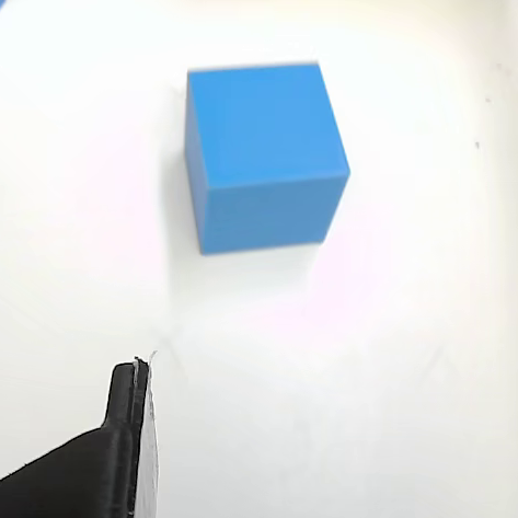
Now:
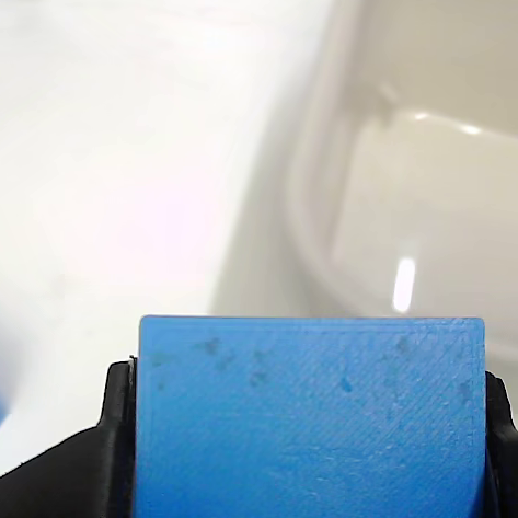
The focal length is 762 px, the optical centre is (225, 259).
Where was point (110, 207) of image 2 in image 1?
out of view
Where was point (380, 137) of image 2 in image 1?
out of view
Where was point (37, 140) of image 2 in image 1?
out of view
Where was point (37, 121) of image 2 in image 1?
out of view
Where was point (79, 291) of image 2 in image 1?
out of view
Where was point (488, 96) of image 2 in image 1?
out of view
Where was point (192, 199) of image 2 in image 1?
out of view
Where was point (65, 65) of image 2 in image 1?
out of view
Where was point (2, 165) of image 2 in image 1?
out of view
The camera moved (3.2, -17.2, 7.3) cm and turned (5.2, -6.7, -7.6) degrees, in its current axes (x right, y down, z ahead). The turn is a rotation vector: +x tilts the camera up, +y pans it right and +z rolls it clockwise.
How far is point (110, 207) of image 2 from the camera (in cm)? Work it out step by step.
In image 1: out of view, so can't triangulate
Depth ≈ 33.8 cm
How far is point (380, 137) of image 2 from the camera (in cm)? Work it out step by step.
In image 1: out of view, so can't triangulate
Depth ≈ 36.2 cm
